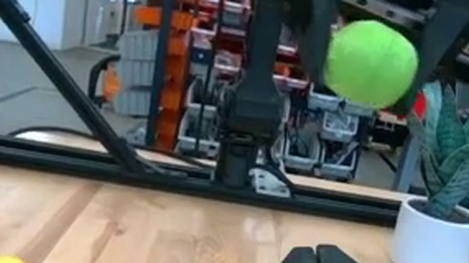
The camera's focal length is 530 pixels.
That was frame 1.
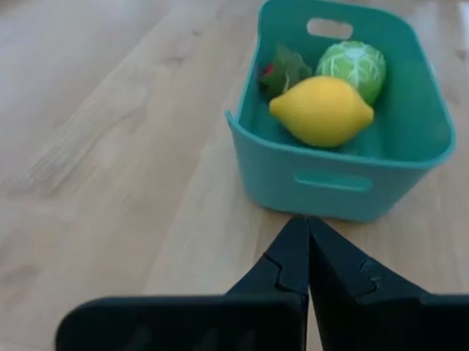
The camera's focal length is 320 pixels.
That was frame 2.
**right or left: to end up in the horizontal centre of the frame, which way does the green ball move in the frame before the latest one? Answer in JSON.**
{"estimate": "left"}

